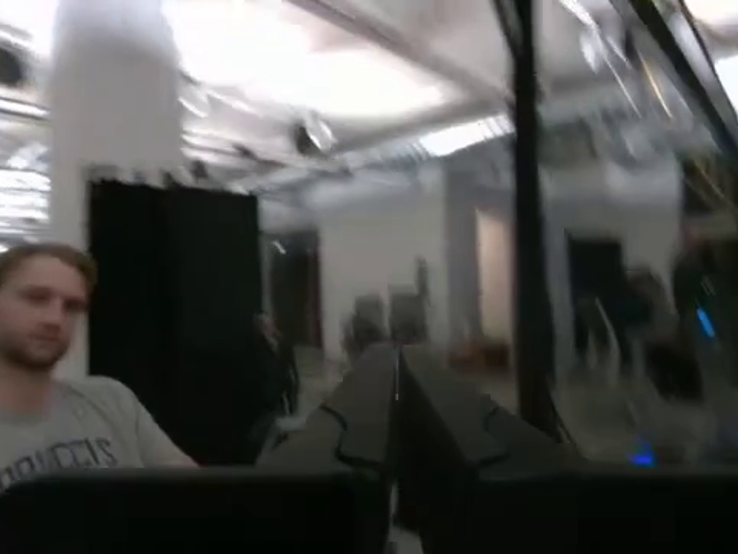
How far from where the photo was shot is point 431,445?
77mm

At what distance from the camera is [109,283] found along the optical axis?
1.921m

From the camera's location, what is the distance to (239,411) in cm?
209.3

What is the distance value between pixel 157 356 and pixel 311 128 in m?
2.753

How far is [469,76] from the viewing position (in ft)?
11.610

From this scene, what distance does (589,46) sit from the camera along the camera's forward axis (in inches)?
139.33

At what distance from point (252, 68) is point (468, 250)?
2.358 meters

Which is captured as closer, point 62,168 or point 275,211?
point 62,168

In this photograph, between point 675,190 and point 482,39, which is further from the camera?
point 675,190

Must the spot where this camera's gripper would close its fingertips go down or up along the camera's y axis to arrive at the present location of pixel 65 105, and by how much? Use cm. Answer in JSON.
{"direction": "up", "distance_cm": 74.1}

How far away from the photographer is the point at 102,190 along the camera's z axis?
1975mm

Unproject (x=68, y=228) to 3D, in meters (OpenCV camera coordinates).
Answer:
(-1.232, -0.198, 1.966)

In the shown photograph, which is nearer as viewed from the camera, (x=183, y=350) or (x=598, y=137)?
(x=183, y=350)

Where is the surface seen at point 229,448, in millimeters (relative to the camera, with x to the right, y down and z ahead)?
(-579, 710, 2020)

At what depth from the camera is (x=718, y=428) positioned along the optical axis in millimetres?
1271

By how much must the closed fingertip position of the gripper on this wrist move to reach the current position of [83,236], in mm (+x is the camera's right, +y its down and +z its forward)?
(-1158, -183, 1831)

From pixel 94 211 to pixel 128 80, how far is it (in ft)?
2.276

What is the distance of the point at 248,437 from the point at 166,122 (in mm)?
1509

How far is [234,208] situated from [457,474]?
2.395 meters

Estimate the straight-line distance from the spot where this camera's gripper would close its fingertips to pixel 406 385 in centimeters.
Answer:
2.3

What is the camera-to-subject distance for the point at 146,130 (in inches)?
87.80

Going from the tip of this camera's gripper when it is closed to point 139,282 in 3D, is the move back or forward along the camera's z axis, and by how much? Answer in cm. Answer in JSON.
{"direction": "forward", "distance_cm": 188.3}

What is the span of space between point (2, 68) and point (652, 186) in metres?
4.848

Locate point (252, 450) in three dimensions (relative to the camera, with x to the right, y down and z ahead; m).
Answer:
(-0.489, 0.725, 2.048)

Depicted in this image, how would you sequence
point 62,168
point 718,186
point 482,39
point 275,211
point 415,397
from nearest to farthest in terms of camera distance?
point 415,397 → point 62,168 → point 482,39 → point 718,186 → point 275,211

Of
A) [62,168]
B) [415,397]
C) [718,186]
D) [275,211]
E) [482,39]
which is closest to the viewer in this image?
[415,397]

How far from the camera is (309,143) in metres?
4.288
